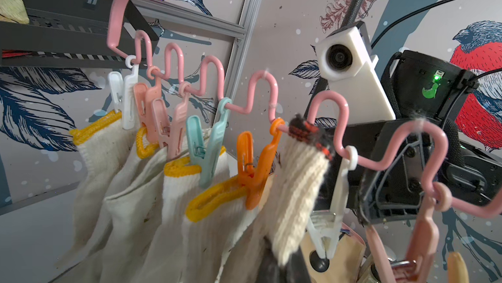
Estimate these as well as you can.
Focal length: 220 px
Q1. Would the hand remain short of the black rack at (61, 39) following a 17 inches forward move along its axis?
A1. no

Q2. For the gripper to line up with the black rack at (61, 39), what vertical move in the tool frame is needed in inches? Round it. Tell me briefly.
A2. Move 2 inches up.

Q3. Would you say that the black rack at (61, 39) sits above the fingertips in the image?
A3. Yes.

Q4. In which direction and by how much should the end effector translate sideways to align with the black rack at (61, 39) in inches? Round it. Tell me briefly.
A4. Should be 11 inches left.

